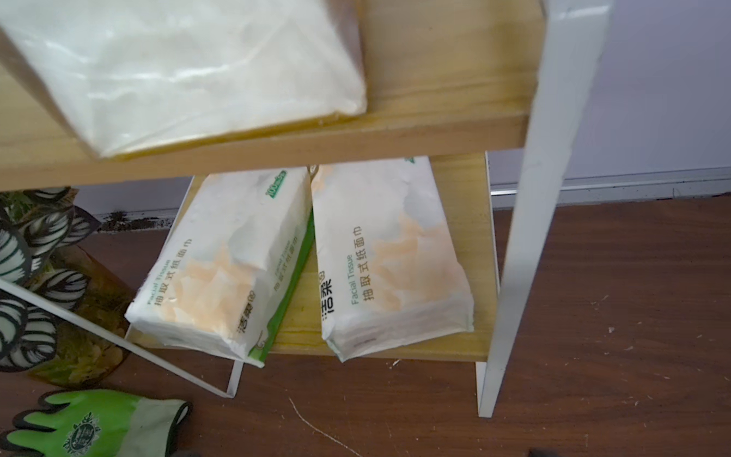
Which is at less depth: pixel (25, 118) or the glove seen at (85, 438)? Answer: Pixel (25, 118) is closer.
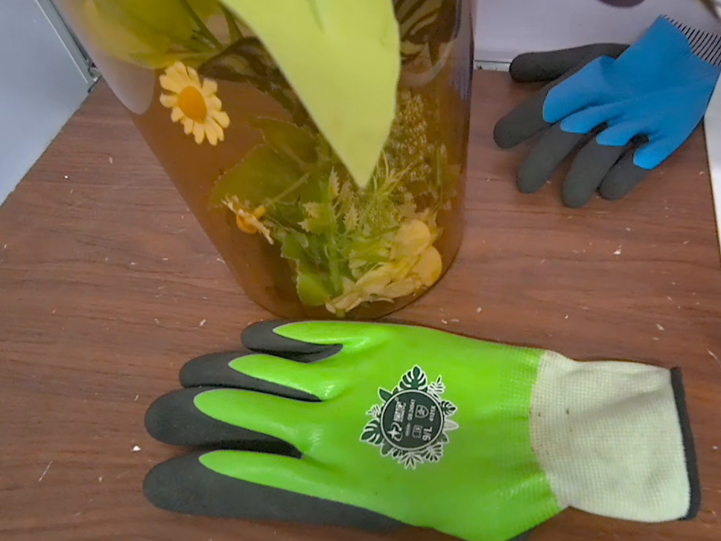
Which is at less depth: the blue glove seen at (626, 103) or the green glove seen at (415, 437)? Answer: The green glove is closer.
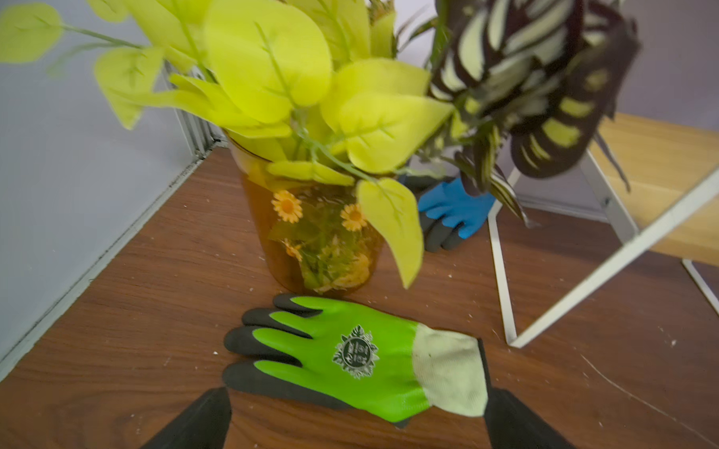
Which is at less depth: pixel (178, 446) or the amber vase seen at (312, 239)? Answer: Pixel (178, 446) is closer.
